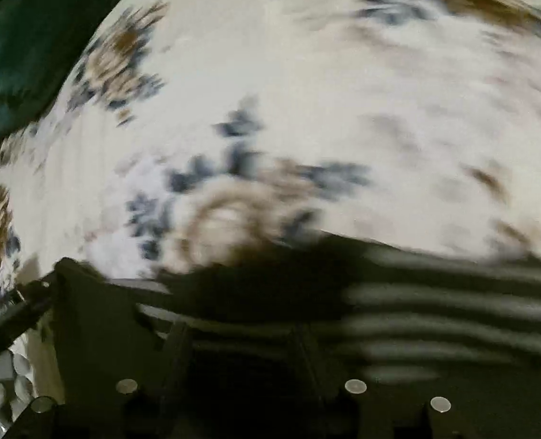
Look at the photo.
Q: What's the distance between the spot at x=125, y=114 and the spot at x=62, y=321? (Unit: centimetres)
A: roughly 19.5 centimetres
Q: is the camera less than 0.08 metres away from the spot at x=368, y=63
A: nope
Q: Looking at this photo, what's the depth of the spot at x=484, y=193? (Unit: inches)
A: roughly 5.2 inches
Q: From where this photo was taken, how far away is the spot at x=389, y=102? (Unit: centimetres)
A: roughly 16.3 centimetres
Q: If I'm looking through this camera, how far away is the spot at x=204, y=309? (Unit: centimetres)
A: roughly 17.5 centimetres
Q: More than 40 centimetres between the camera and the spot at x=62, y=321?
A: nope
